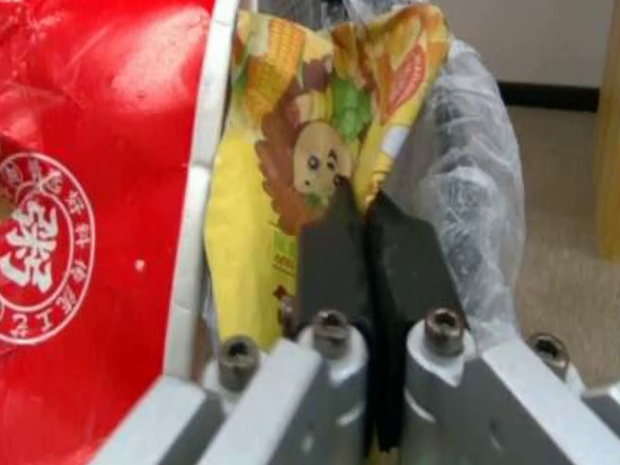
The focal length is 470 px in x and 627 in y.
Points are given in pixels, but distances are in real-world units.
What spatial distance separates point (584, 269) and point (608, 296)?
53mm

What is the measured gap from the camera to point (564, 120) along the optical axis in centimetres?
108.2

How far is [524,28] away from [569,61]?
0.434ft

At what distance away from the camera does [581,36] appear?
1.15 metres

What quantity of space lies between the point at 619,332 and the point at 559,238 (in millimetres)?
182

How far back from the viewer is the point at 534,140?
101.8 cm

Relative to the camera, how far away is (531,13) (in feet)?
3.90

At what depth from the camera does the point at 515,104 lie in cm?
119.9

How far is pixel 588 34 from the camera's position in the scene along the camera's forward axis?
1.15 m

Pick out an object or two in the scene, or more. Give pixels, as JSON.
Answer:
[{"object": "cup", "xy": [48, 251]}, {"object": "wrapper", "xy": [307, 118]}]

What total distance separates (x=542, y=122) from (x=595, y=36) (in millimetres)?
247

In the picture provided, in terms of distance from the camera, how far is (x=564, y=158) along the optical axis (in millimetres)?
928

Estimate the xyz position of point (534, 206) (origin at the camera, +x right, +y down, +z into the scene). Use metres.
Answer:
(0.394, -0.034, 0.805)

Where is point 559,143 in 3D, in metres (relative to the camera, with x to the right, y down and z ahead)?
(0.540, -0.145, 0.985)

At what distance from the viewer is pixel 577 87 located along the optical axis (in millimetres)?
1179
